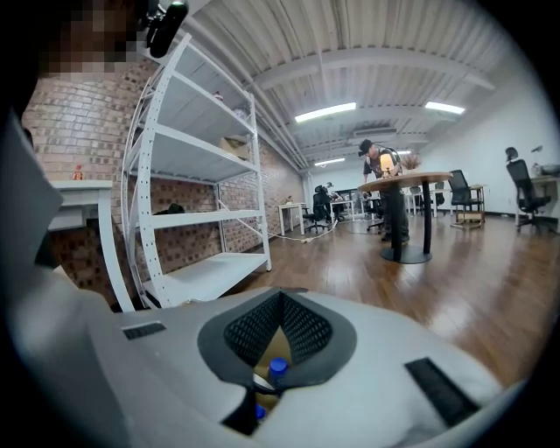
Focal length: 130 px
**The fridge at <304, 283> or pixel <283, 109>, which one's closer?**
not in this picture

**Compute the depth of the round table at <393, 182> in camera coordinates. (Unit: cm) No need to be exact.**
roughly 82 cm

